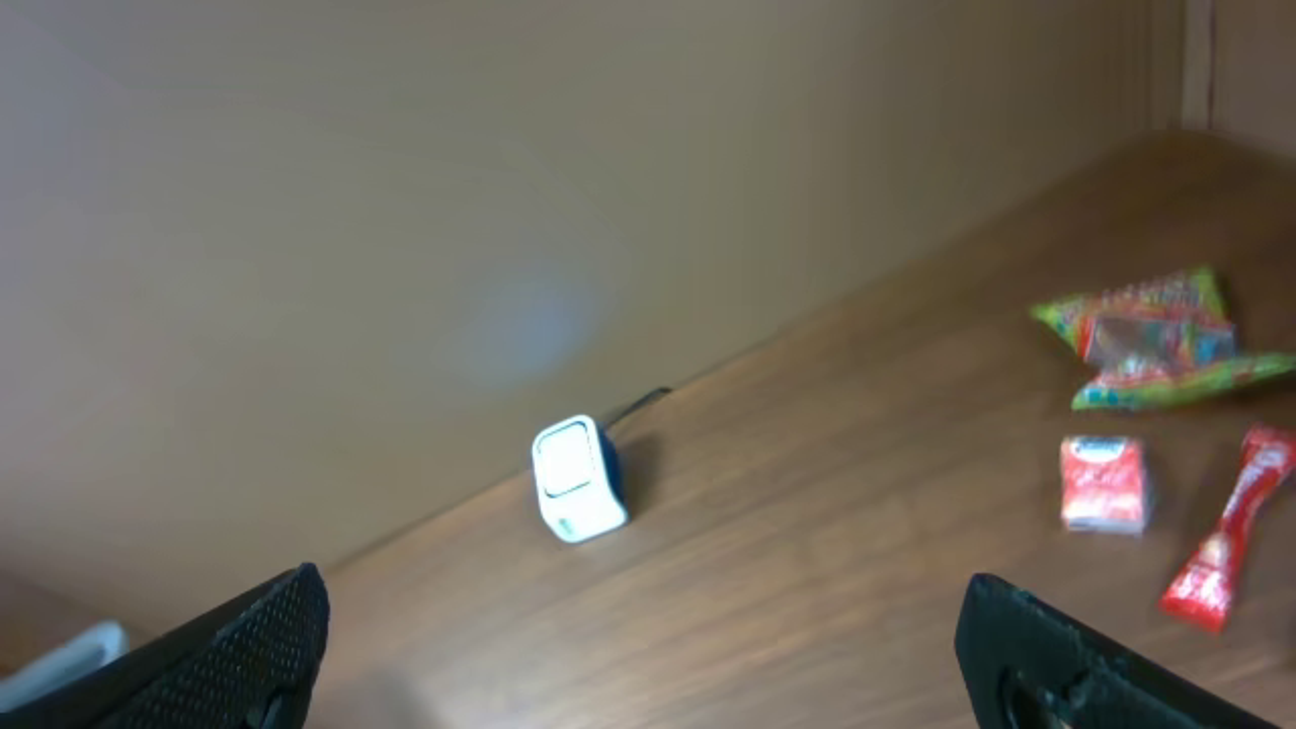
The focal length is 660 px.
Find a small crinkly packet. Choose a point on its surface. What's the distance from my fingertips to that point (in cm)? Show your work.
Where the fingertips would meet: pixel (640, 603), depth ≈ 9.5 cm
Small crinkly packet: pixel (1104, 468), depth ≈ 51.4 cm
Ahead = object depth - fingertip depth = 51.4 - 9.5 = 41.9 cm
Right of the fingertips ≈ 36.5 cm
Down from the fingertips ≈ 4.9 cm
Straight-line distance = √(ahead² + right² + down²) = √(41.9² + 36.5² + 4.9²) = 55.8 cm
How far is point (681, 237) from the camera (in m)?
0.742
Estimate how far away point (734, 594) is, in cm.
63.9
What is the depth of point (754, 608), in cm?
61.8
